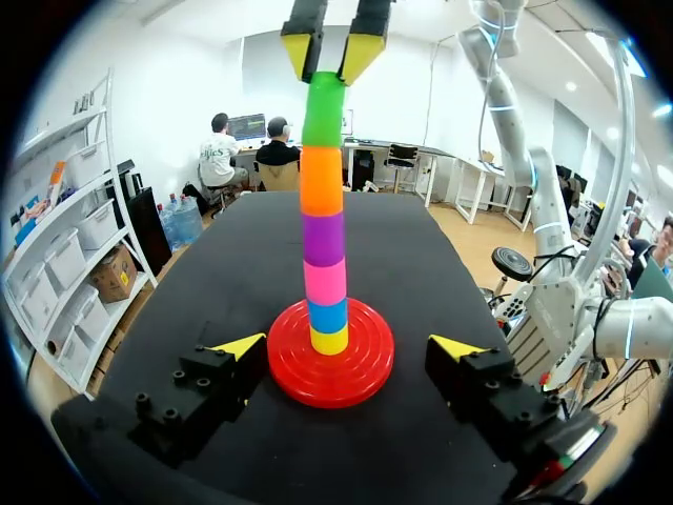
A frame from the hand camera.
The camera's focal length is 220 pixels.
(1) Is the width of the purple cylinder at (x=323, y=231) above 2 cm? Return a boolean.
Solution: True
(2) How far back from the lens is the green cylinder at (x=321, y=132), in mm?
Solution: About 124 mm.
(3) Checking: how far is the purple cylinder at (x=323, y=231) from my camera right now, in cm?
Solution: About 16.8 cm.
